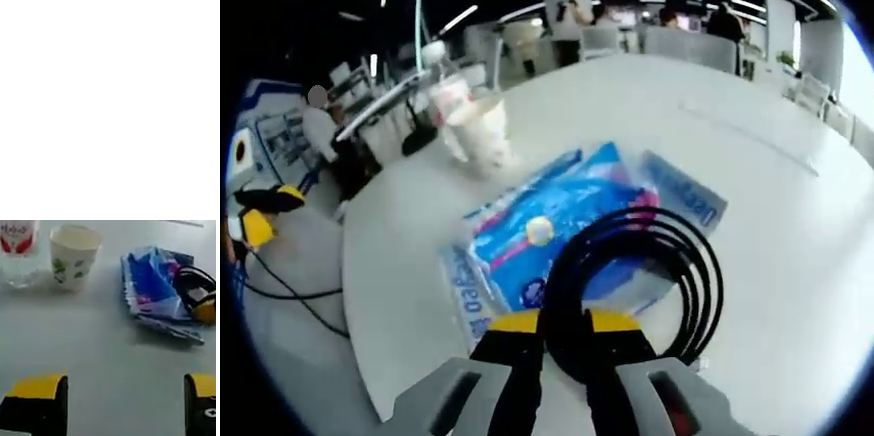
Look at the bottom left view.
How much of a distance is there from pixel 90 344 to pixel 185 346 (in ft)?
0.43

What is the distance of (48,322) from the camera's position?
29.6 centimetres

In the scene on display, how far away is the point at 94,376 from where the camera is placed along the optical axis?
0.26m

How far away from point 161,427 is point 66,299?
211 mm

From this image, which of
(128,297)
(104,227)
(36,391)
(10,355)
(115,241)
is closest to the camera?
(36,391)

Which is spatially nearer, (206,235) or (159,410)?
(159,410)

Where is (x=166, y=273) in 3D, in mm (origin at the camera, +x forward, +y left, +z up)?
(372, -97, 88)

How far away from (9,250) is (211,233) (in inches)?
22.74

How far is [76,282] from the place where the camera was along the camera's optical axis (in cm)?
32.6

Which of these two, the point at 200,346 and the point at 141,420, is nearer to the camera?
the point at 141,420

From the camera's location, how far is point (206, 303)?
31.0 centimetres

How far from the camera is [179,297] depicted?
304 millimetres

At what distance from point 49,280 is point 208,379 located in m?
0.29

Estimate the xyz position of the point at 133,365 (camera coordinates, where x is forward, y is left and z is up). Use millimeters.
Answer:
(282, -30, -46)

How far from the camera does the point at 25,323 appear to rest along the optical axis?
0.29 m

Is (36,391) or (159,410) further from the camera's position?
(159,410)

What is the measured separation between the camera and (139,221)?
1.791 ft

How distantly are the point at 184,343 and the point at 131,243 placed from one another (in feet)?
0.83

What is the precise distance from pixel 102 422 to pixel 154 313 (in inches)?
6.22

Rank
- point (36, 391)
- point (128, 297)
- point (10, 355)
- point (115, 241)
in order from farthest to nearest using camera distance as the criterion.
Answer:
point (115, 241)
point (128, 297)
point (10, 355)
point (36, 391)

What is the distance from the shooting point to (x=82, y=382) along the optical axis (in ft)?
0.84

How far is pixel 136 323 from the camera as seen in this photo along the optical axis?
32.6 cm

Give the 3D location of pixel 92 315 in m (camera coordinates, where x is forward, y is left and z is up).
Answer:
(0.320, 0.021, 0.016)
